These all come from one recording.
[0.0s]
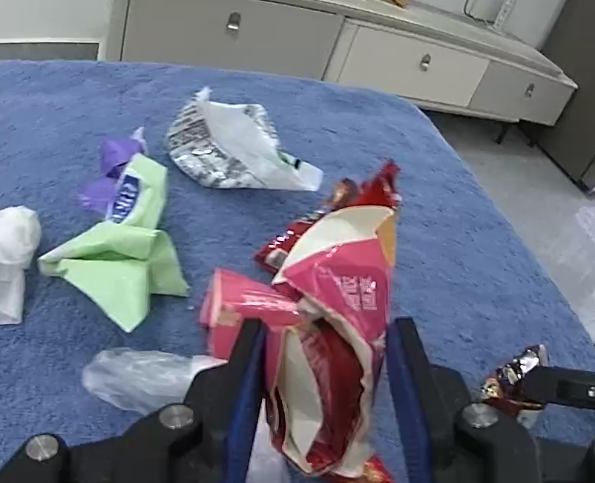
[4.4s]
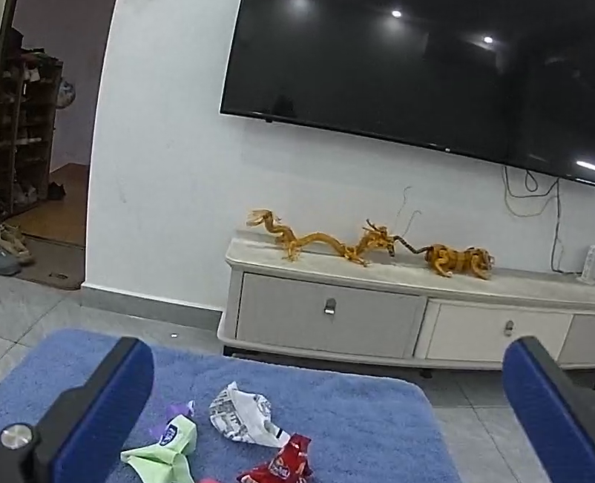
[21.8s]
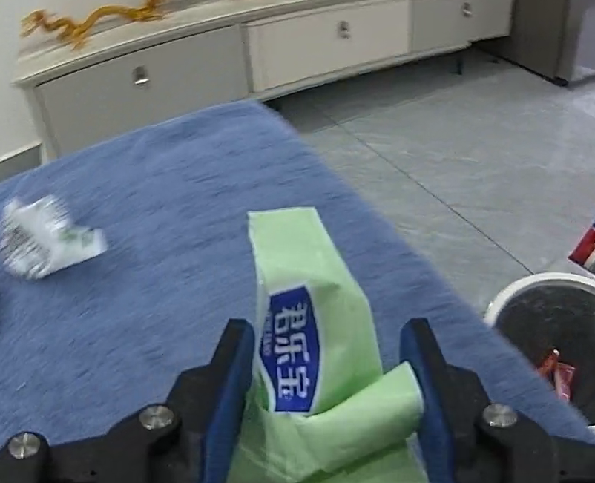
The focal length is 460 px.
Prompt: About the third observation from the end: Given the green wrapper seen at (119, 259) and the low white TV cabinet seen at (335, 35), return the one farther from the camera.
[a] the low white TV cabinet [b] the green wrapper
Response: a

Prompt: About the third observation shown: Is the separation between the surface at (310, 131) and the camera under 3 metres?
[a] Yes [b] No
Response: a

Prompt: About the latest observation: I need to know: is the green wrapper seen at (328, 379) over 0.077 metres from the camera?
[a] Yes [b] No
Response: a

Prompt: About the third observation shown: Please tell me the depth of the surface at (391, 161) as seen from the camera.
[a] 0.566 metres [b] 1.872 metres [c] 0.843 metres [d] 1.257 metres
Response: d

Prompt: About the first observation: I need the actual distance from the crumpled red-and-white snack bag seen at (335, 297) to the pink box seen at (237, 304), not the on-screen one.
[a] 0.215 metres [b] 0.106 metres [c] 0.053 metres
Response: b

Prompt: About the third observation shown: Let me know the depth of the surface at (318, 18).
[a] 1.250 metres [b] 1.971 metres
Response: a

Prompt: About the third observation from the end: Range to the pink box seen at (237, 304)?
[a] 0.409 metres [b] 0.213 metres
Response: b

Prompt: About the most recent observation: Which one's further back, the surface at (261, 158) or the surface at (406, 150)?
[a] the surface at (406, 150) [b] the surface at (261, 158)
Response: a

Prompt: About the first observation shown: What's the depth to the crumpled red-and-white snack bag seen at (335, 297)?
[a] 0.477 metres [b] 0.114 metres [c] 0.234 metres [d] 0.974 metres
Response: b

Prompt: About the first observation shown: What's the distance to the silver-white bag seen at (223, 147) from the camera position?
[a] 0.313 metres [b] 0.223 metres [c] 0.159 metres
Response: a

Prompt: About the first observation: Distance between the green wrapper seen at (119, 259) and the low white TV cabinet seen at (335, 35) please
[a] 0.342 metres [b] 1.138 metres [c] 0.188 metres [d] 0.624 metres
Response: b

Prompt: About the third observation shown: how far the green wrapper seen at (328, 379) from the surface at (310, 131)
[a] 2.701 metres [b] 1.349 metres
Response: b

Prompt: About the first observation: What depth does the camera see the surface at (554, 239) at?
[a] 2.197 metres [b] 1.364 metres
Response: b

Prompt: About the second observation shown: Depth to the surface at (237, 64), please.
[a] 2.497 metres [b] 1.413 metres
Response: b

